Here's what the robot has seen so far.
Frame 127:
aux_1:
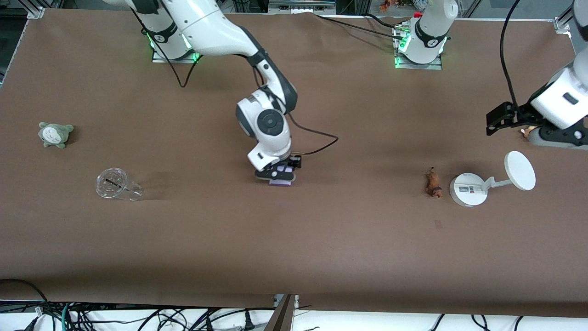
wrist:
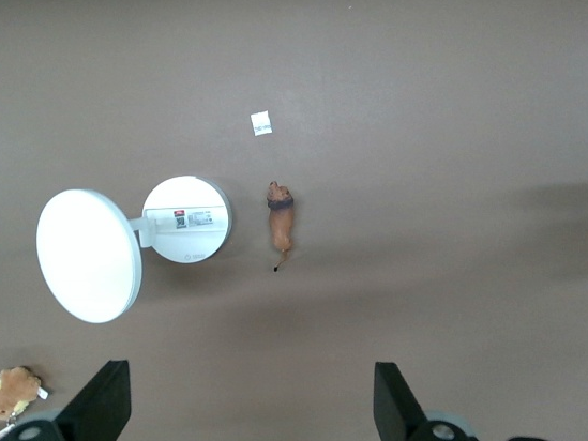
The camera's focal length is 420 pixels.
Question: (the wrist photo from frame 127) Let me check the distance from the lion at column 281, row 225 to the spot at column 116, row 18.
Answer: Roughly 36.2 centimeters

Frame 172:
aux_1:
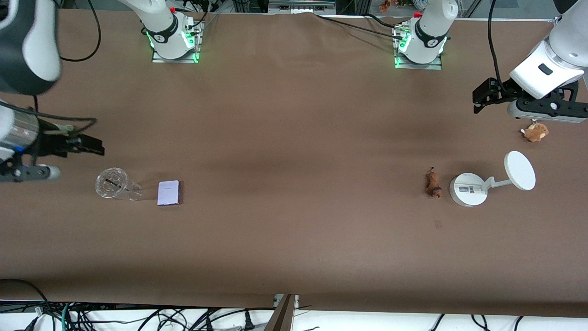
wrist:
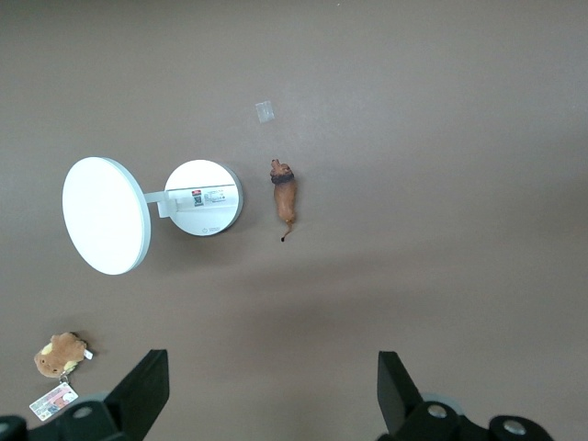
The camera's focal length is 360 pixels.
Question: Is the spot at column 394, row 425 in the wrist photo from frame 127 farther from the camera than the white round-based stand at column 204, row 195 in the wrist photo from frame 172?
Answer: No

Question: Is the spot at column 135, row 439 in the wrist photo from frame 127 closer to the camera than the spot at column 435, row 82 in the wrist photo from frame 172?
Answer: No

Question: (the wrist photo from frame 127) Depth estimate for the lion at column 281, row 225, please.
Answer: Roughly 53.7 centimeters

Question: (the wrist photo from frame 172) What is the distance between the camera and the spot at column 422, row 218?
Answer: Roughly 56.4 centimeters

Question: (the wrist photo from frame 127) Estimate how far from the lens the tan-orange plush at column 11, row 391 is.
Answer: Roughly 59.2 centimeters

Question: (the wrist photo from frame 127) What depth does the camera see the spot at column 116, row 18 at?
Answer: Roughly 54.8 centimeters

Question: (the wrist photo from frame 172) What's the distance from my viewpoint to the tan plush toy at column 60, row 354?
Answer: Roughly 60.3 centimeters

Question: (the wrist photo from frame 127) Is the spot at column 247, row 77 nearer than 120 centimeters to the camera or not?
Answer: Yes

